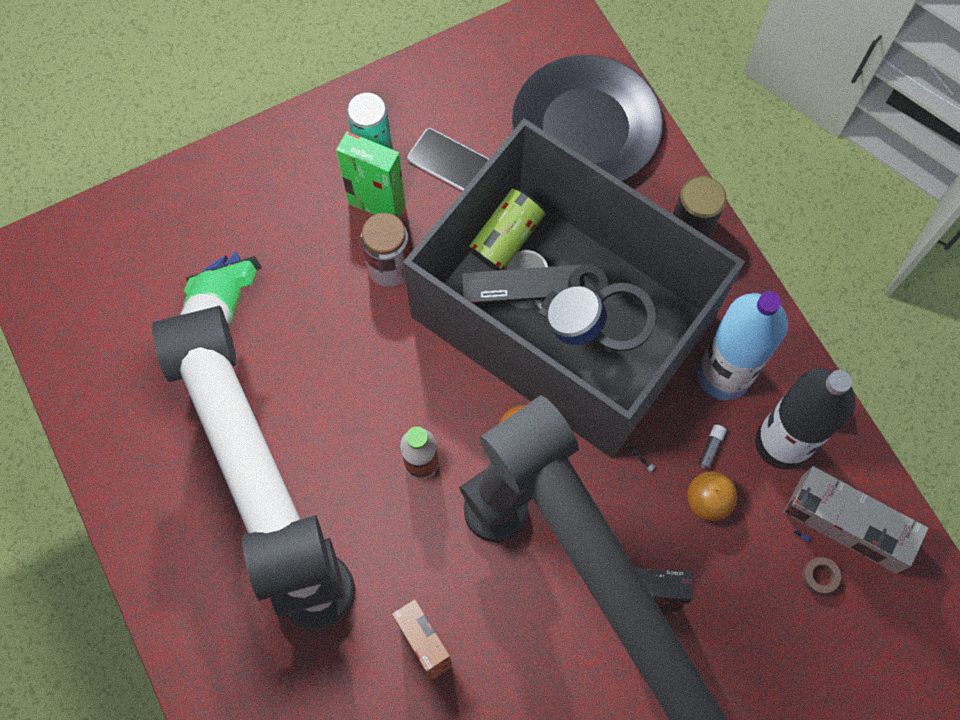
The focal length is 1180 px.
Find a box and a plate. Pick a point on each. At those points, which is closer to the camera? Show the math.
Box: pixel (856, 520), depth ≈ 174.9 cm
Plate: pixel (594, 111), depth ≈ 205.2 cm
Compare the depths: 174.9 < 205.2
Closer: box
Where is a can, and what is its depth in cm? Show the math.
Pixel: (369, 118)
Opposite edges: (349, 124), (387, 119)
Size in pixels = √((387 - 349)² + (124 - 119)²) = 38 px
Actual size ≈ 6.2 cm
Depth = focal length × actual size / size in pixels = 1180 × 6.2 / 38 = 192.5 cm
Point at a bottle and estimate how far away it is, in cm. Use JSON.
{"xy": [419, 453], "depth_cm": 172.1}
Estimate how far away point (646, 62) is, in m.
3.144
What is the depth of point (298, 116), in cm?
205.1
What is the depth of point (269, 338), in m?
1.915
